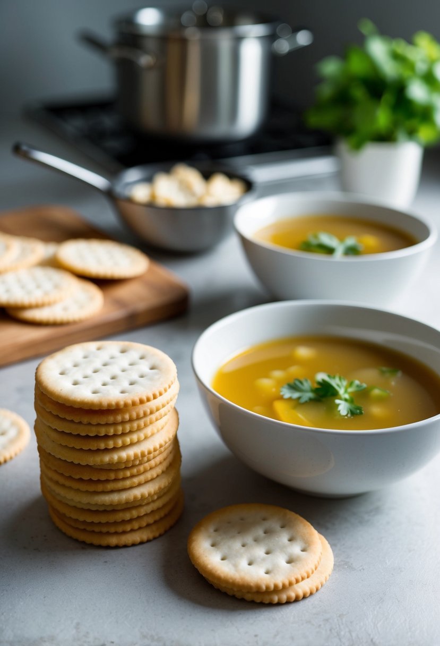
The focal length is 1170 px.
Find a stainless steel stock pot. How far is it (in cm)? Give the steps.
Pixel: (195, 69)
Edge pixels: (116, 74), (311, 39)
Apparent span = sqrt((311 - 116)**2 + (74 - 39)**2) = 198 px
Real span ~ 23.1 cm
Depth = focal length * real span / apparent span = 1170 * 23.1 / 198 = 136.5 cm
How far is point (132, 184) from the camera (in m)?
1.248
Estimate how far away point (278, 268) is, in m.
1.047
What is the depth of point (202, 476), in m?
0.891
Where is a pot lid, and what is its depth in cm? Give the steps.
Pixel: (197, 22)
Edge pixels: (115, 20), (279, 23)
Apparent span = sqrt((279 - 115)**2 + (23 - 20)**2) = 164 px
Real span ~ 21.3 cm
Depth = focal length * real span / apparent span = 1170 * 21.3 / 164 = 152.0 cm
